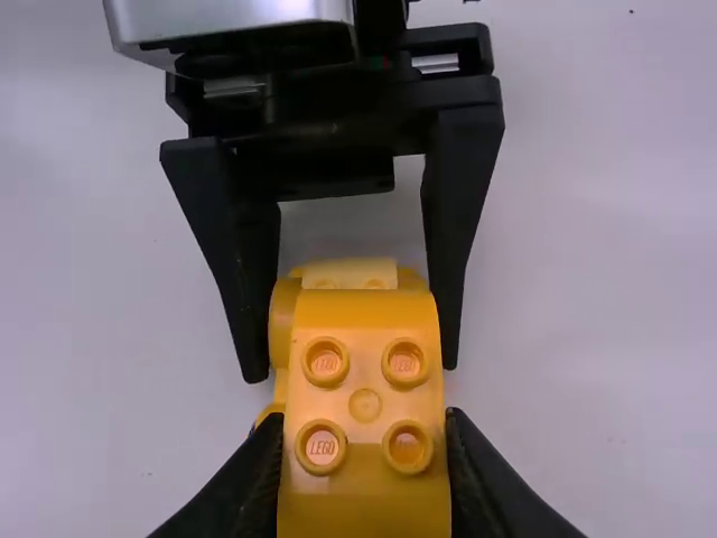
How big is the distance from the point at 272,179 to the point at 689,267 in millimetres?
183

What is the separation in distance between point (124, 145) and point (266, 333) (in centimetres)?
16.0

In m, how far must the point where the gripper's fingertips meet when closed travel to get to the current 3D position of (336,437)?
0.01

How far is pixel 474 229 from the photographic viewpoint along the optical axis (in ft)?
0.42

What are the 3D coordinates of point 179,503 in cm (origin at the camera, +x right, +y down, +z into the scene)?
(-6.1, 7.7, 14.6)

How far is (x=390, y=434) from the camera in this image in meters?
0.08

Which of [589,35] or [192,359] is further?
[589,35]

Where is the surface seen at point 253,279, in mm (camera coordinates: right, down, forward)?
(-34, 2, 141)

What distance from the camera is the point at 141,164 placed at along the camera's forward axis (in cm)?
22.9

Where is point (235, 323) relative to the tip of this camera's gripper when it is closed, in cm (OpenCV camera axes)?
(-3.9, -1.9, 4.3)

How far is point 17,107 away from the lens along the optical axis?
0.26m

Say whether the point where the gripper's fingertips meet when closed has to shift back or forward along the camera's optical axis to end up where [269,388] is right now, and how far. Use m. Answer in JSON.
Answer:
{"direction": "forward", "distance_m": 0.072}

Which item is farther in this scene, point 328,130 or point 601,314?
point 601,314

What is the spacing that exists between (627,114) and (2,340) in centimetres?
32.6

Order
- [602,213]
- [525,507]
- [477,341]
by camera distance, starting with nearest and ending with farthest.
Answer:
[525,507] → [477,341] → [602,213]

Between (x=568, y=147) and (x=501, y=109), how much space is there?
0.13 meters

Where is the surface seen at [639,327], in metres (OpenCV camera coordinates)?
(0.114, 0.022, 0.178)

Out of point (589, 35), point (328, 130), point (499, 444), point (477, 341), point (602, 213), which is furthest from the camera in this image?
point (589, 35)

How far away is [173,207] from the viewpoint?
0.21 m

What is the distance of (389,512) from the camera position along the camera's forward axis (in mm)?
79

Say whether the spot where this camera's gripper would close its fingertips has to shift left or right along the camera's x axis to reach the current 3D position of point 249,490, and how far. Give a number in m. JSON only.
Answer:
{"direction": "left", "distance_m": 0.017}

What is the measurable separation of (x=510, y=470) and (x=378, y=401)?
28 millimetres

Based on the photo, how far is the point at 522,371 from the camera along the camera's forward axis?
0.554 ft

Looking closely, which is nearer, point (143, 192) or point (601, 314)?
point (601, 314)

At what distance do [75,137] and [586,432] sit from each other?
28.5 centimetres

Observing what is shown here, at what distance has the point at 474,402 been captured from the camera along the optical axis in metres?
0.16

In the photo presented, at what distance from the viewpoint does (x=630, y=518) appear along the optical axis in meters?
0.14
